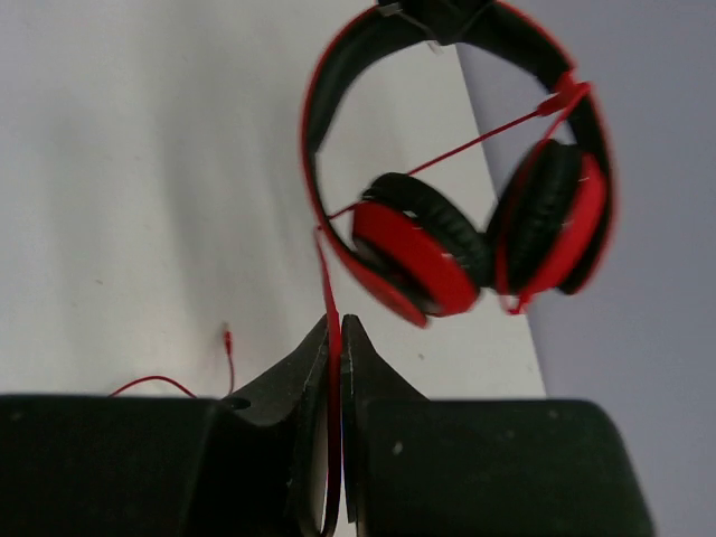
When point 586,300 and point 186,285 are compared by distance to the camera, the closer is point 186,285.
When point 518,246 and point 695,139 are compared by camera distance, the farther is point 695,139.
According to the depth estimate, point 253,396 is 7.8 cm from the camera.
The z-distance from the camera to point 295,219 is 48.0 cm.
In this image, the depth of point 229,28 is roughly 47.5 cm.
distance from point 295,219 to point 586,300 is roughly 39.4 cm
